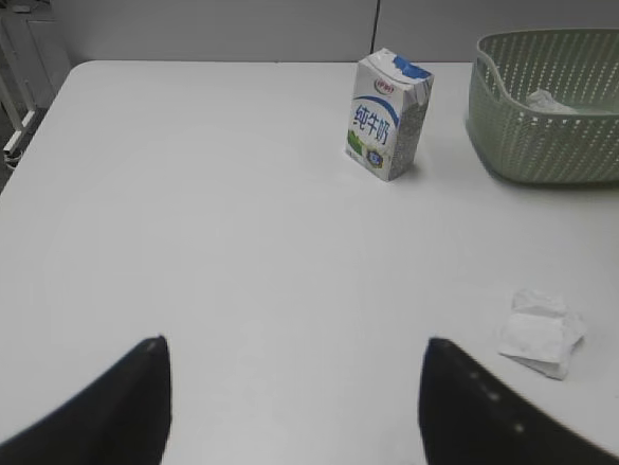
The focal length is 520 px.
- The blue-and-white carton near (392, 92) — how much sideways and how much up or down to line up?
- 0.090 m right and 0.032 m up, roughly.
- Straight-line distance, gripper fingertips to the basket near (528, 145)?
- It measures 0.426 m.
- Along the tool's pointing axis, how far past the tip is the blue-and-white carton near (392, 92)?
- Looks like 0.378 m.
